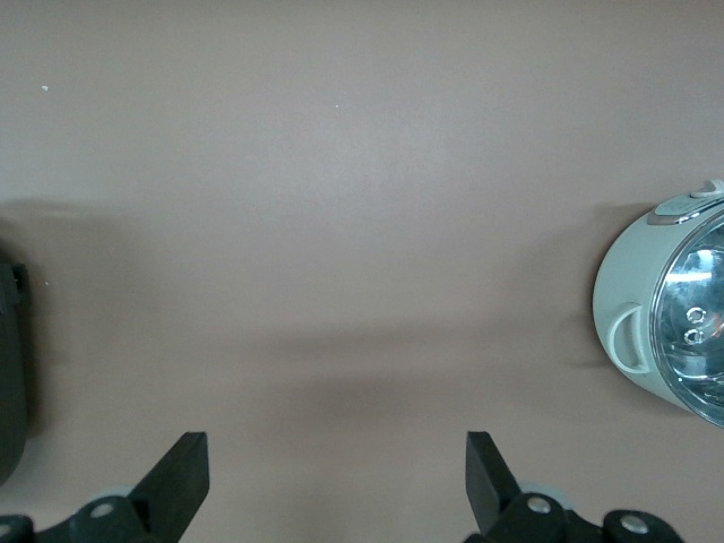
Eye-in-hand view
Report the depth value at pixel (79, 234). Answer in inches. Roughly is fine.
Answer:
22 inches
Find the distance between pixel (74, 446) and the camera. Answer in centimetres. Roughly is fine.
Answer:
59 centimetres
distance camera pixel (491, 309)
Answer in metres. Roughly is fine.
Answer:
0.56 metres
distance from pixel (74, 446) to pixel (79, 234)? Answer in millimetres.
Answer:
287 millimetres
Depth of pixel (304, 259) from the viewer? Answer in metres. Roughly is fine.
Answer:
0.56 metres
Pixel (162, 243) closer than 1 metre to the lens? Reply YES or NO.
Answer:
YES
